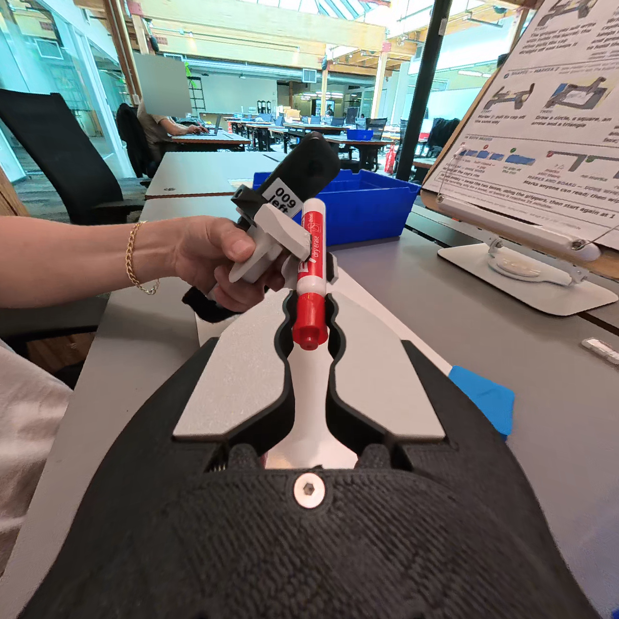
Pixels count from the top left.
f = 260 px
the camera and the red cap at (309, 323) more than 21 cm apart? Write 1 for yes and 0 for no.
0
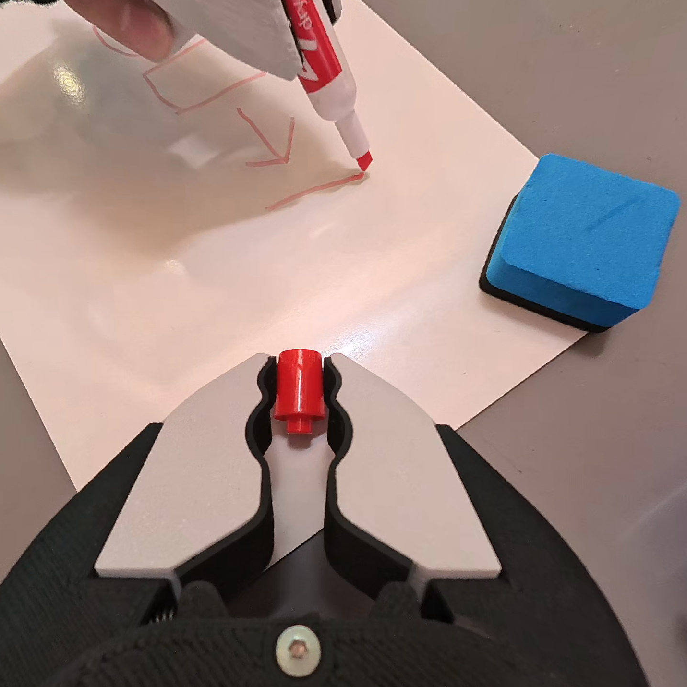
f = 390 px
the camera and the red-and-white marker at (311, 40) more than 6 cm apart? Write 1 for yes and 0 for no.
1
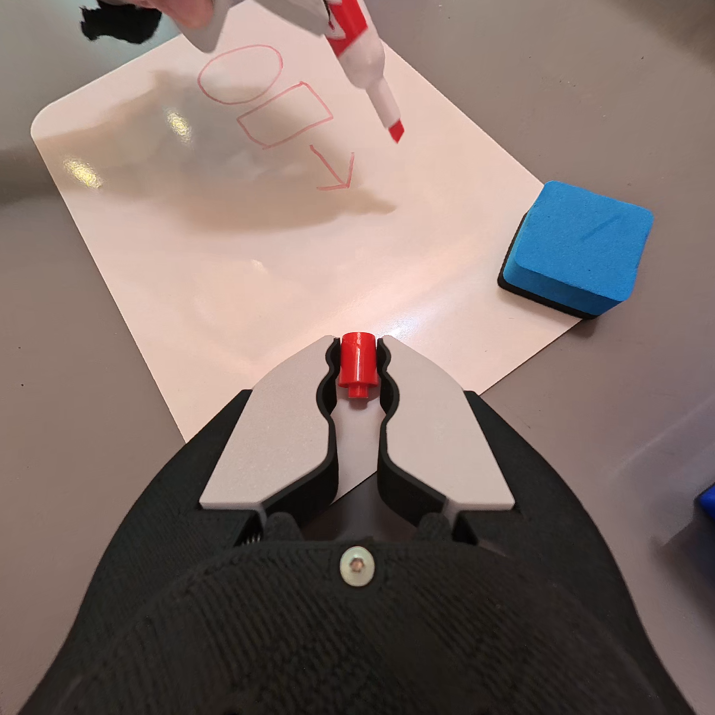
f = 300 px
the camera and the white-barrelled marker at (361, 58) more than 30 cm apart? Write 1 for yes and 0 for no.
0
